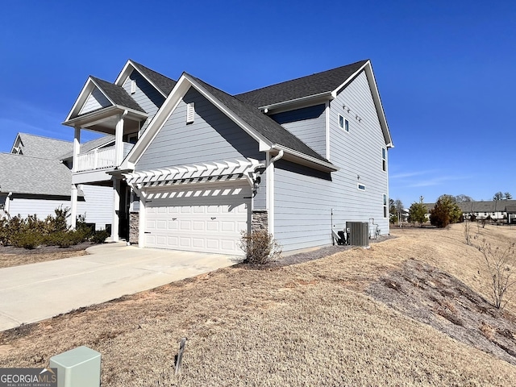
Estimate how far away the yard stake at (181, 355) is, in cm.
313.7
